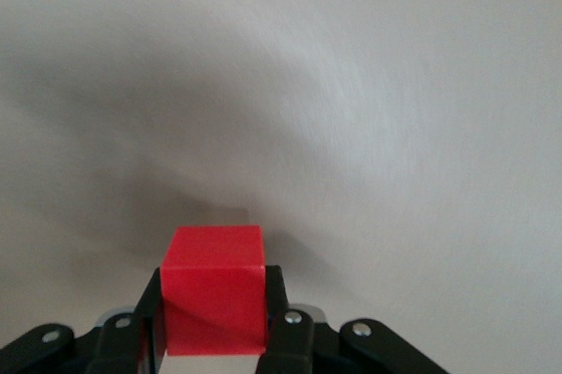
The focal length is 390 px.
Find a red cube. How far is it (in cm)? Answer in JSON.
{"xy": [213, 269], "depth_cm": 12.7}
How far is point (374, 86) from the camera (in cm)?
16.2
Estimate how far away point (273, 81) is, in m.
0.163
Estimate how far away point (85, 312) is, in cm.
18.1
